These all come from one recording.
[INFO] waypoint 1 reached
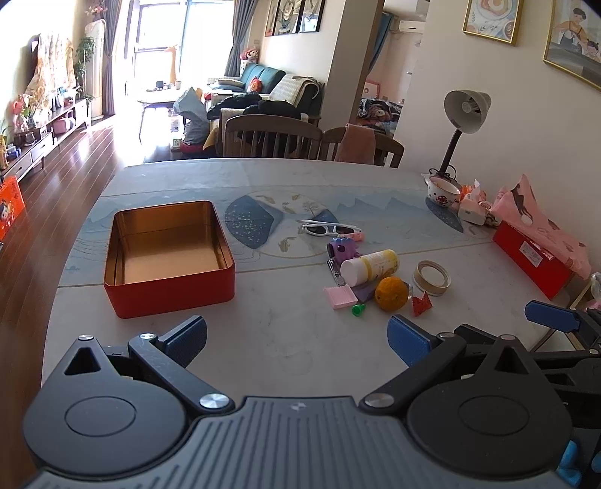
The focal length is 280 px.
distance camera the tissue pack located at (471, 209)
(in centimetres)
approximately 74.0 centimetres
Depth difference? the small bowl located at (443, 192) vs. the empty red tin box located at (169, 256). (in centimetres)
approximately 32.1 centimetres
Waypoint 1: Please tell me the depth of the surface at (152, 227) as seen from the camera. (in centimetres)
approximately 46.2 centimetres
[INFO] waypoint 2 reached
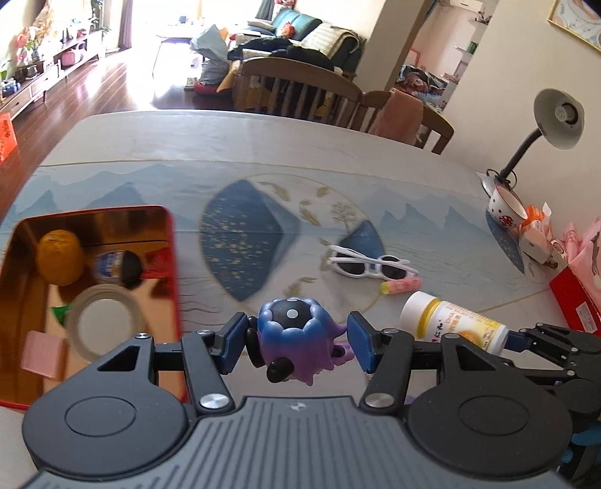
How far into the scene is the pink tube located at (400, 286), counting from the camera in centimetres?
approximately 32.7 centimetres
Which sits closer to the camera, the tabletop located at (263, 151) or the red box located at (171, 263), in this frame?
the red box
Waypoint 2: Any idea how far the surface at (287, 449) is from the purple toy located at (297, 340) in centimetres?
approximately 7.7 centimetres
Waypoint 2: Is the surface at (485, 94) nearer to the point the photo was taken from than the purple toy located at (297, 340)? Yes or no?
no
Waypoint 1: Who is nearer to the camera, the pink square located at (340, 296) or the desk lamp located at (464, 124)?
the pink square
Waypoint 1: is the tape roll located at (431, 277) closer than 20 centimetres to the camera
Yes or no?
no
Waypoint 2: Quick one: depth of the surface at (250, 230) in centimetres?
approximately 33.7 centimetres
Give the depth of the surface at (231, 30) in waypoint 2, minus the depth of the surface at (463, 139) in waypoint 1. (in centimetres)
170.4 centimetres
